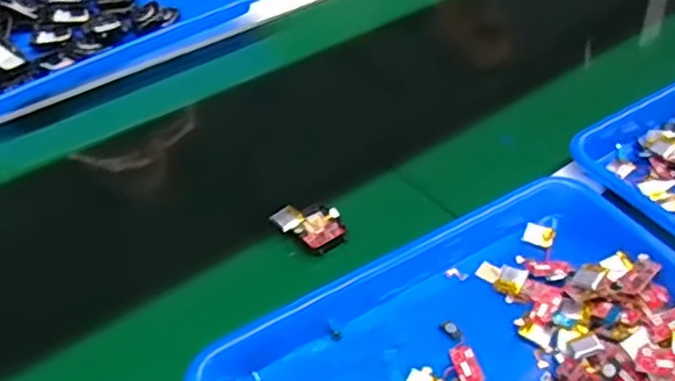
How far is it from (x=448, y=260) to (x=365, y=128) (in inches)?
41.09

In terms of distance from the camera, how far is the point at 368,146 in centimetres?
152.0

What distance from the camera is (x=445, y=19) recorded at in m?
1.388

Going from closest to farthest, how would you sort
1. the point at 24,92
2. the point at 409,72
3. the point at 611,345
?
the point at 611,345 → the point at 24,92 → the point at 409,72

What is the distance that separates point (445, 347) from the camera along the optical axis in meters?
0.435

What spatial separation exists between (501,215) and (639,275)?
124 mm

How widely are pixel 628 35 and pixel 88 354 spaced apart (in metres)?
1.325

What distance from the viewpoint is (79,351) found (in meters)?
0.508

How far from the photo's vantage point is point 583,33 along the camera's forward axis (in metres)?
1.448

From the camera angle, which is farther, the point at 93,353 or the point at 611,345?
the point at 93,353

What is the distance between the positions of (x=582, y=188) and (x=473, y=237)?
0.092 meters

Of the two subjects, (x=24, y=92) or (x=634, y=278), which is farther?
(x=24, y=92)

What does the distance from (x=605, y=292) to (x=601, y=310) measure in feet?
0.044

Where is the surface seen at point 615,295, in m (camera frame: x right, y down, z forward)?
(0.185, 0.070, 0.433)

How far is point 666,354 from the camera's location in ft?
1.255

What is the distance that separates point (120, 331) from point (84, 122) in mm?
278

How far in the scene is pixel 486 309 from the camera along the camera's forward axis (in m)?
0.460

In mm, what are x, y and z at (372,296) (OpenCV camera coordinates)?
(26, 75, 469)

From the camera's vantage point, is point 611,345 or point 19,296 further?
point 19,296

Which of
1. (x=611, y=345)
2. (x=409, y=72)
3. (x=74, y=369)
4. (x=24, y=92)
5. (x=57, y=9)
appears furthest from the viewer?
(x=409, y=72)

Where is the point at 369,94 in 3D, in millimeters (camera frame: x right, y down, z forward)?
(75, -213, 1486)

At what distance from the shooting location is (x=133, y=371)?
0.524 metres

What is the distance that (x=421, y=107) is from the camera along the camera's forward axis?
1.503 meters
